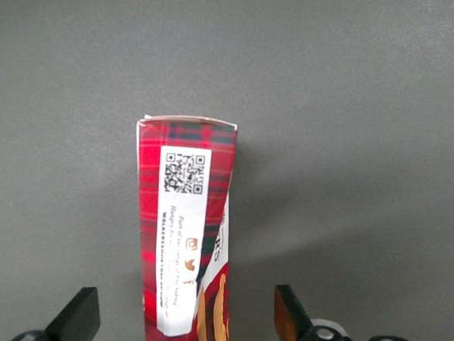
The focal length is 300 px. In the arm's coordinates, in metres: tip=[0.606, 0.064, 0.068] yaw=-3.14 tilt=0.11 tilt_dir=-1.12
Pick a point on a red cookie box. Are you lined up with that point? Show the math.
Red cookie box: at (186, 250)
Where the gripper would land: (184, 288)
Error right in the picture ~ 0.007 m
Error up in the picture ~ 0.035 m
Picture right, in the arm's axes = (cos(yaw), sin(yaw)) = (cos(-3.14), sin(-3.14)) = (-1.000, -0.002)
Picture up, in the arm's axes = (-sin(yaw), cos(yaw)) = (0.002, -1.000)
Move = error right * picture right + error up * picture up = 0.007 * (-1.000, -0.002) + 0.035 * (0.002, -1.000) = (-0.007, -0.035) m
Target = tip + move = (0.606, 0.064) + (-0.007, -0.035) = (0.599, 0.029) m
Distance to move = sqrt((-0.007)**2 + (-0.035)**2) = 0.036 m
Lined up (within 0.02 m)? 0.036 >= 0.02, so no
